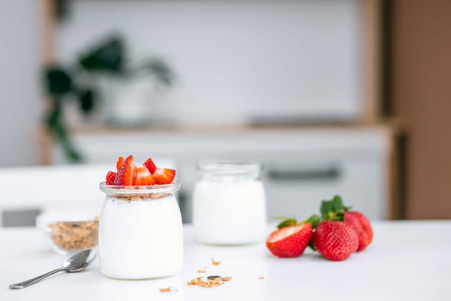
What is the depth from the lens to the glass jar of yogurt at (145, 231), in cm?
87.3
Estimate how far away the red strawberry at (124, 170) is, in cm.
88.0
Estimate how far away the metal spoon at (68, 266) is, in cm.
90.7
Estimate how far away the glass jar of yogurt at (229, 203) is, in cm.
99.4
